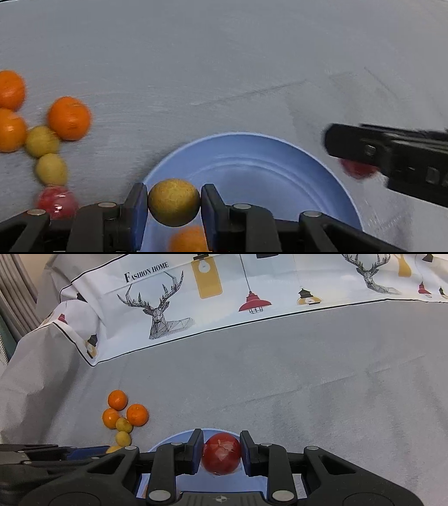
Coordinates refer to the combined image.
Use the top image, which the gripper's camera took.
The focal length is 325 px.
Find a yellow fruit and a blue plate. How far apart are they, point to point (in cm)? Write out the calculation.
Yellow fruit: pixel (173, 202), depth ≈ 13.1 cm
Blue plate: pixel (256, 166), depth ≈ 27.8 cm
Difference across the image ≈ 7.2 cm
Depth difference = 27.8 - 13.1 = 14.7 cm
Straight-line distance = sqrt(difference across the image^2 + depth difference^2) = sqrt(7.2^2 + 14.7^2) = 16.4 cm
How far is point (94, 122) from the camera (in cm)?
28.8
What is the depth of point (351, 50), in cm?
41.7
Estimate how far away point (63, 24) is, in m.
0.35
